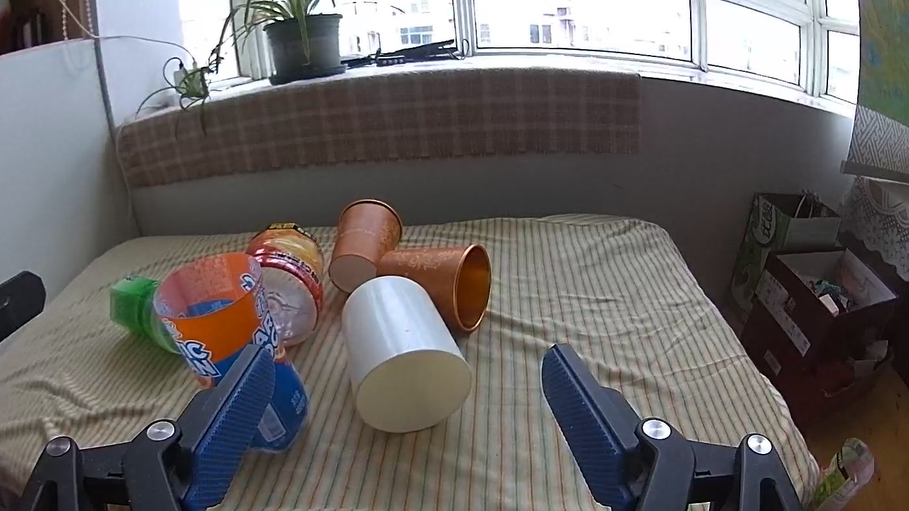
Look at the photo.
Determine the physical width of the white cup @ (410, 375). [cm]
Best guess: 6.8 centimetres.
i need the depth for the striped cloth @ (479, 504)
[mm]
About 191 millimetres from the camera.
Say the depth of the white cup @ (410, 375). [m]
The depth is 0.222 metres.
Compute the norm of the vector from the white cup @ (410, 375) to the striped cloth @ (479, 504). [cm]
My estimate is 8.9 centimetres.
